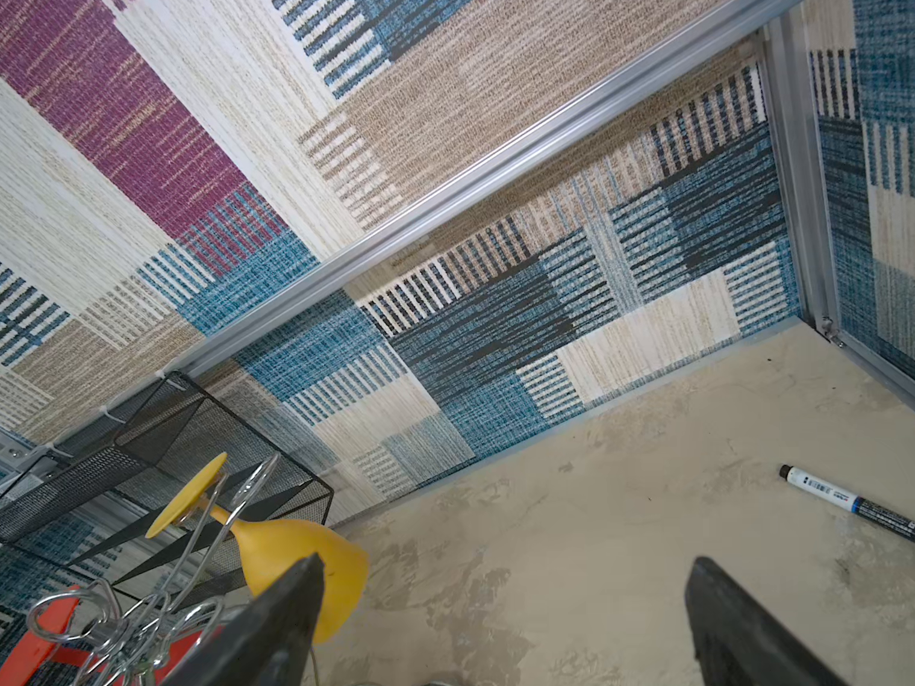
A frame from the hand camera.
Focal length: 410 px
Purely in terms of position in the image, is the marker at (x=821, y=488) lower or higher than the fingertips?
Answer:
In the image, the marker at (x=821, y=488) appears higher than the fingertips.
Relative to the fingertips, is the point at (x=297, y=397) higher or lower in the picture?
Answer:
In the picture, the point at (x=297, y=397) appears higher than the fingertips.
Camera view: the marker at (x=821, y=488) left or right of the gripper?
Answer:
It's right for the marker at (x=821, y=488).
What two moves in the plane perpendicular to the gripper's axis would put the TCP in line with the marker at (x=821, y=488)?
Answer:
Move 308 mm to the right and 198 mm down.
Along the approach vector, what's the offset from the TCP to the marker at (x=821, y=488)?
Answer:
Estimated 242 mm.
